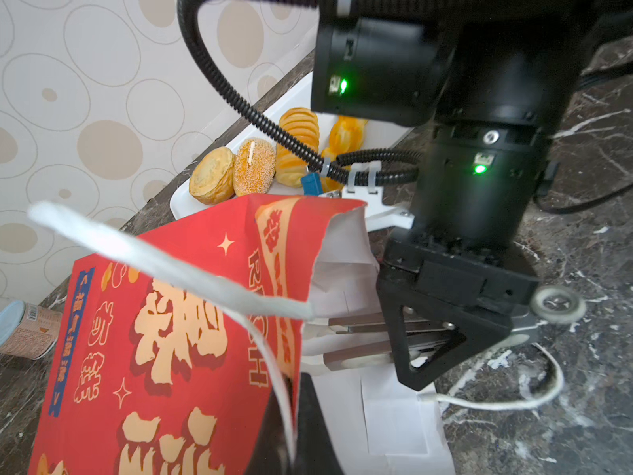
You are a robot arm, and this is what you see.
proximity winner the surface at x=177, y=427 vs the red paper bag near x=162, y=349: the surface at x=177, y=427
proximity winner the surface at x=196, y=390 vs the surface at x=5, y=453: the surface at x=196, y=390
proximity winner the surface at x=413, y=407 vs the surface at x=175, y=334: the surface at x=175, y=334
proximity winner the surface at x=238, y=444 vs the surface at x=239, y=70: the surface at x=238, y=444
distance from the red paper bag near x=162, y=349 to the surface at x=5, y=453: 18 inches
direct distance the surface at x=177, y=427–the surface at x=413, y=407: 7 inches
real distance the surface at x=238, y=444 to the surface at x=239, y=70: 25 inches
